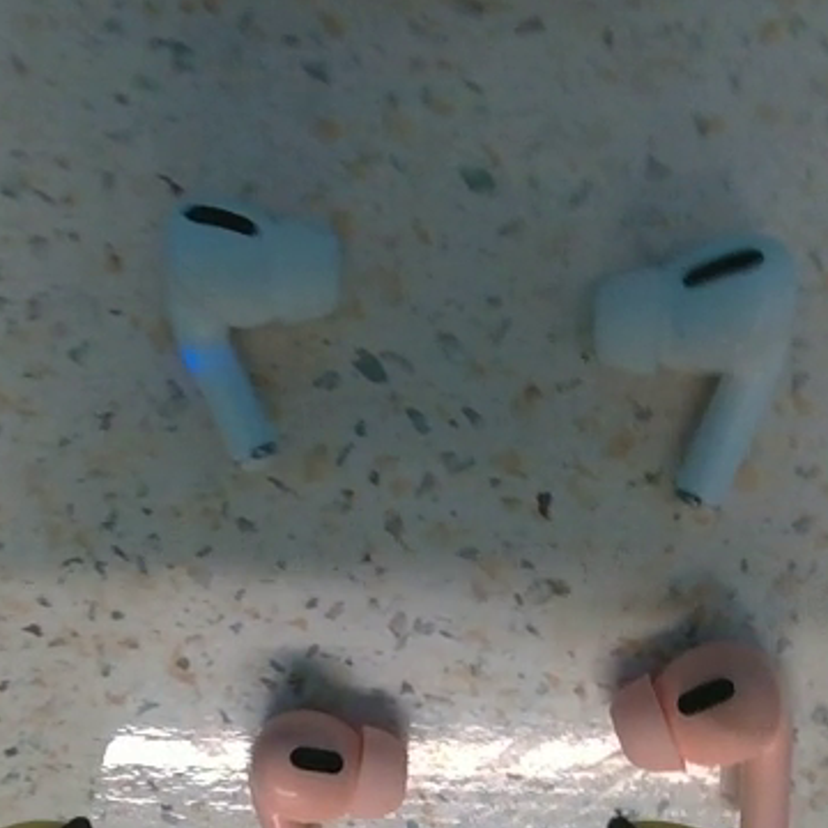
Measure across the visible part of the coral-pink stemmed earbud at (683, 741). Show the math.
Physical span ≈ 2.1 cm
Endpoints: (620, 738), (790, 747)
Span in the image = √((790 - 620)² + (747 - 738)²) = 170 px
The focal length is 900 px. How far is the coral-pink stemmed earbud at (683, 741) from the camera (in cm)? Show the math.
Distance = focal length × physical span / span in the image = 900 × 2.1 / 170 = 11.1 cm
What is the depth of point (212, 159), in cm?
11.4
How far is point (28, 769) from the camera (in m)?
0.141
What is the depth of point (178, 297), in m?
0.109
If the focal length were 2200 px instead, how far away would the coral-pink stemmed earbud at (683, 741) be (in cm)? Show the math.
Distance = focal length × physical span / span in the image = 2200 × 2.1 / 170 = 27.2 cm
